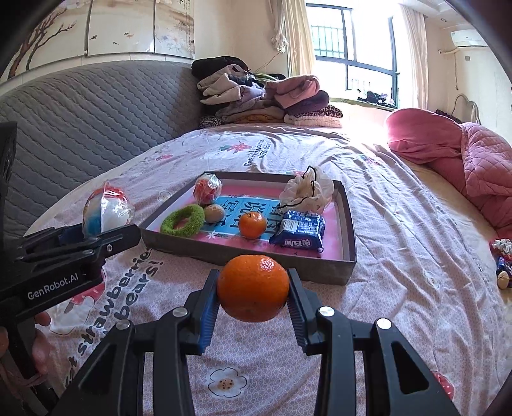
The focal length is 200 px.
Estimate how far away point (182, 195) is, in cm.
37.4
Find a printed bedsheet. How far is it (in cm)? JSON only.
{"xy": [399, 255], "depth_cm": 21.9}
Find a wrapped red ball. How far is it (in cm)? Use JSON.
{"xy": [206, 189], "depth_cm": 33.7}
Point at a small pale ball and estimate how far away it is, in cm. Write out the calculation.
Pixel: (213, 212)
Edges: (213, 203), (216, 223)
Size in the image = sqrt((216 - 213)^2 + (223 - 203)^2) = 20 px
Physical size ≈ 3.1 cm
Depth = focal length * physical size / size in the image = 200 * 3.1 / 20 = 31.0 cm
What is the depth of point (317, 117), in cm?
106.0
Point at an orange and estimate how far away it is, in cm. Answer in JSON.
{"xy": [252, 292], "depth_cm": 9.2}
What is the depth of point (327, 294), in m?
0.195
